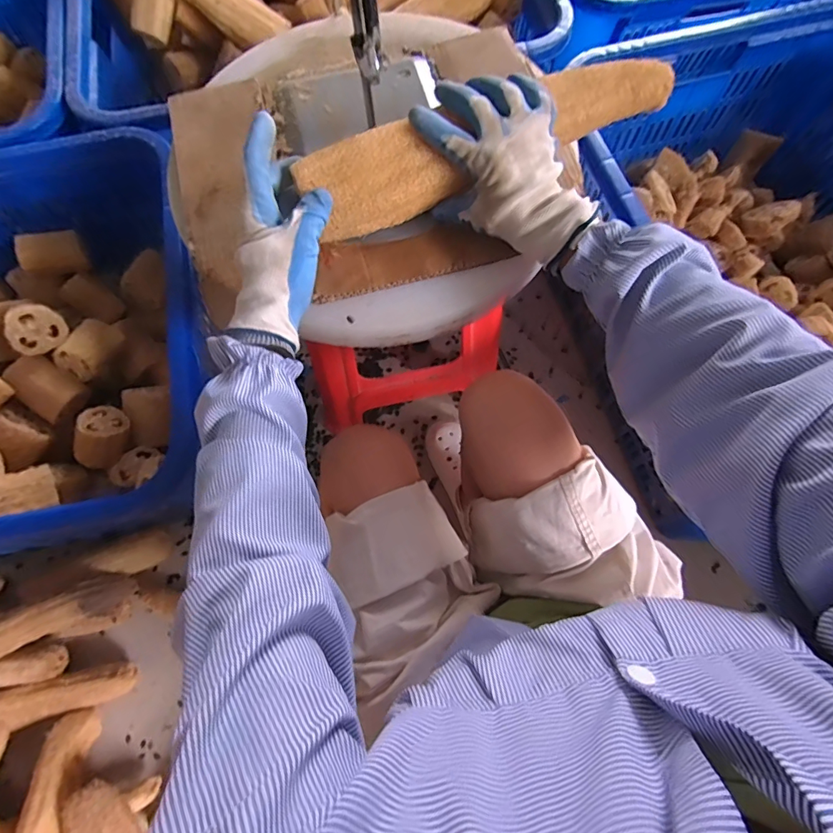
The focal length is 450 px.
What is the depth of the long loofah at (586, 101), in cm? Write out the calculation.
Edges: (334, 200), (669, 64)
Actual size ≈ 34.9 cm
Size in the image = √((669 − 334)² + (200 − 64)²) = 362 px
Depth = focal length × actual size ÷ size in the image = 450 × 34.9 ÷ 362 = 43.4 cm
